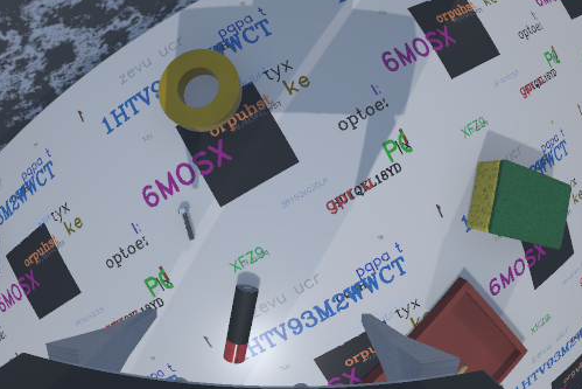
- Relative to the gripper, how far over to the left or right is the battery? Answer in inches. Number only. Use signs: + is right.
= -0.7
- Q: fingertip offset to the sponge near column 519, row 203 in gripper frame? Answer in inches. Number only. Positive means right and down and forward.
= (+8.0, -2.3, +2.3)
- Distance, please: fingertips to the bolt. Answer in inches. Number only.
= 4.6
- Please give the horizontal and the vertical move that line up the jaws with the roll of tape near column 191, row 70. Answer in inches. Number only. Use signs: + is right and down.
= (-2.2, -6.2)
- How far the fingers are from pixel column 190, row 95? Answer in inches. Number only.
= 7.1
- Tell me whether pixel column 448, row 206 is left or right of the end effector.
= right
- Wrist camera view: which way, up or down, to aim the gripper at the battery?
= down
